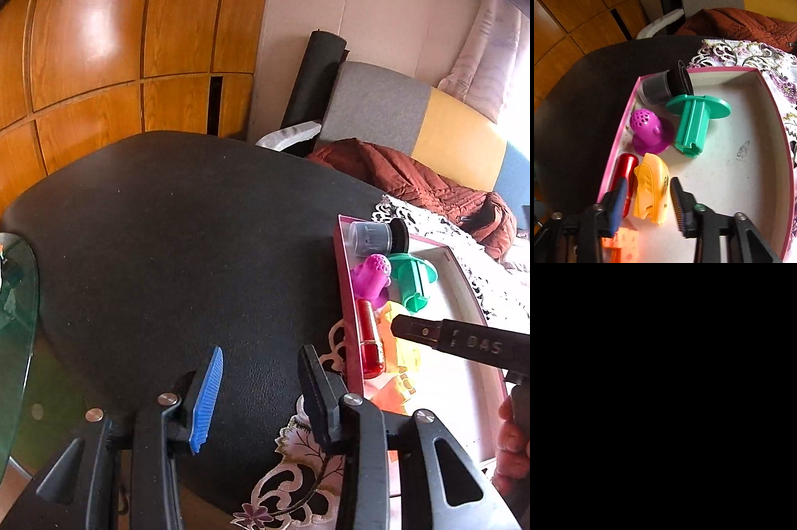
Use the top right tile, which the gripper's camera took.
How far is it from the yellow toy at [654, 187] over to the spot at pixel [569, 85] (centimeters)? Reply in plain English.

My estimate is 50.0 cm.

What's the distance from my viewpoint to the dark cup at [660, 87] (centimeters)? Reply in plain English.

Depth: 16.7 cm.

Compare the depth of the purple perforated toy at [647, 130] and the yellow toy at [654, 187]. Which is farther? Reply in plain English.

Farther: the purple perforated toy

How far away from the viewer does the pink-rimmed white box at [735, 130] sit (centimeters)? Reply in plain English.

15.1 cm.

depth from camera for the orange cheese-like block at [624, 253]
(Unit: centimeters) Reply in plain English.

Looks like 8.9 cm.

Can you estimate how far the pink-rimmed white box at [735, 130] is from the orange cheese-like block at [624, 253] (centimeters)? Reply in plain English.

roughly 17.7 cm

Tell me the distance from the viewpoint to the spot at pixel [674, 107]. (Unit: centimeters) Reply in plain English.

About 16.5 cm.

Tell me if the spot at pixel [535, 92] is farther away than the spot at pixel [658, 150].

yep

